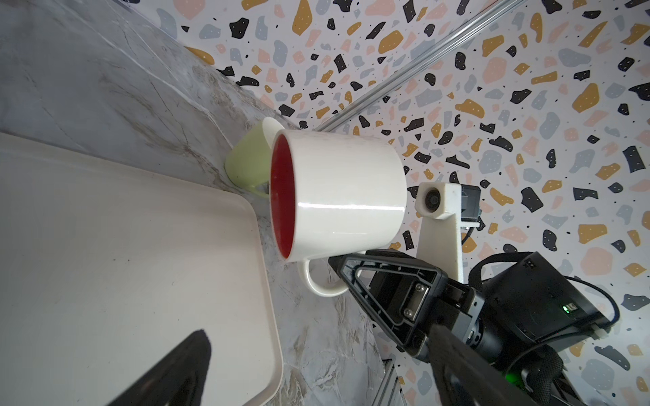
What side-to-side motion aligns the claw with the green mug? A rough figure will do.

0.12 m left

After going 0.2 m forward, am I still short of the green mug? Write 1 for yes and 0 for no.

1

